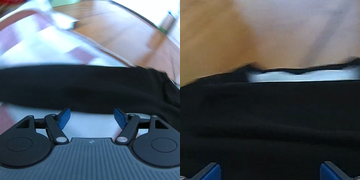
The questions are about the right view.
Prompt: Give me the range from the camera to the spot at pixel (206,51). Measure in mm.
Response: The depth is 523 millimetres.

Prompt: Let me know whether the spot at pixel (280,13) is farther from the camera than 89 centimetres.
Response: No.

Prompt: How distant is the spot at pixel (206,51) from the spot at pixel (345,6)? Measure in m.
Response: ~0.325 metres

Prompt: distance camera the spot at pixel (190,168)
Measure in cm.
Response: It's about 27.8 centimetres away.

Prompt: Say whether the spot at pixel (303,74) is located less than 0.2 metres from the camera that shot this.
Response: No.

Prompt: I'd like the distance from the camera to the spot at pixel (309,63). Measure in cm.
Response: Around 40.3 centimetres.

